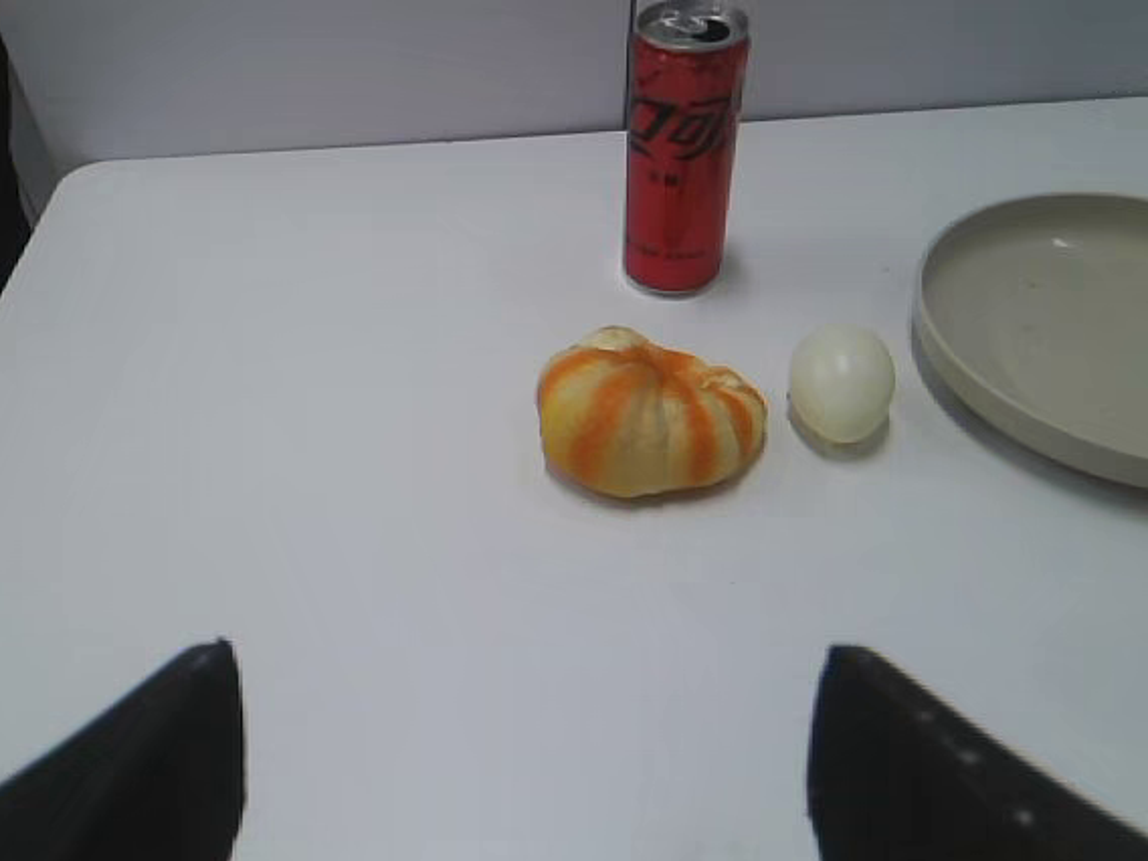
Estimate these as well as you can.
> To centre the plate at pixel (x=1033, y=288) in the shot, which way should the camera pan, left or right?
right
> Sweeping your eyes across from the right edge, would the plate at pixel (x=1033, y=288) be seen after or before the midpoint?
before
